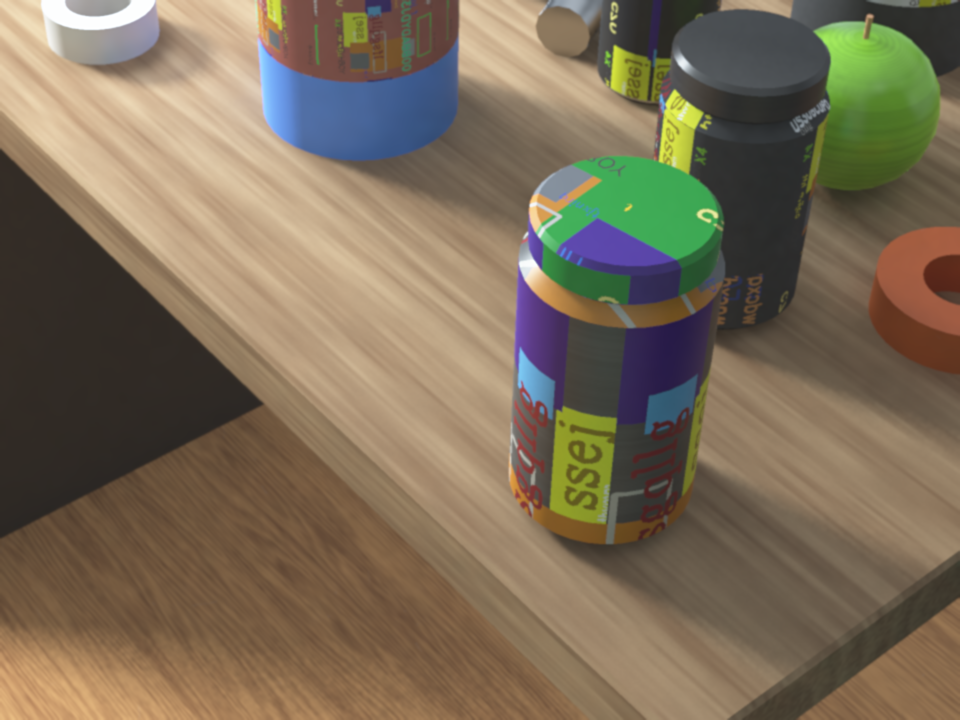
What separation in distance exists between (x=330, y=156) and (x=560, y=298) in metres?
0.256

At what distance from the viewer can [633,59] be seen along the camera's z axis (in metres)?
0.768

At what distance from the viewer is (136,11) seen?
31.50 inches

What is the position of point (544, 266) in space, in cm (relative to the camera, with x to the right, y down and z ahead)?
(1.9, -2.8, 52.0)

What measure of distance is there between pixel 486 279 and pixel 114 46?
0.757 ft

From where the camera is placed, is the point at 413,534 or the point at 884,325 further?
the point at 884,325

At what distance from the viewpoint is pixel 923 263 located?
67.4cm

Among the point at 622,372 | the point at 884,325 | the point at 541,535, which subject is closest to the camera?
the point at 622,372

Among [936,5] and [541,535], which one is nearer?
[541,535]

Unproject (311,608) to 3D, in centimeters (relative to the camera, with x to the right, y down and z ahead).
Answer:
(-16.5, 24.4, 169.2)

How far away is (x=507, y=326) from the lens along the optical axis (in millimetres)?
670

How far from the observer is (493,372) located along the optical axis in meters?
0.650

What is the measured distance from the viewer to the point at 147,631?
5.467 feet

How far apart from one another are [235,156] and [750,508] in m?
0.286

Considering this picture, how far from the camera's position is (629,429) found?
1.782ft

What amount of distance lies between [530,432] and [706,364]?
2.44 inches

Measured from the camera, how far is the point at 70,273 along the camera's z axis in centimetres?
161.8

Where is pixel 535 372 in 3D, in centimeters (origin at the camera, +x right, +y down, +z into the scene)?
(1.8, 0.4, 54.5)

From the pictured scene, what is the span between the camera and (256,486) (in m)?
1.812

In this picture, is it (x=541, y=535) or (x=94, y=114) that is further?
(x=94, y=114)

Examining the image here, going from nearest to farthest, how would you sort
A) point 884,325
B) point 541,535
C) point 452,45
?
point 541,535 < point 884,325 < point 452,45

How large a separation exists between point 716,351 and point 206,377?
1.218 m

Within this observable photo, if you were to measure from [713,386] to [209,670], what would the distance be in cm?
108.3
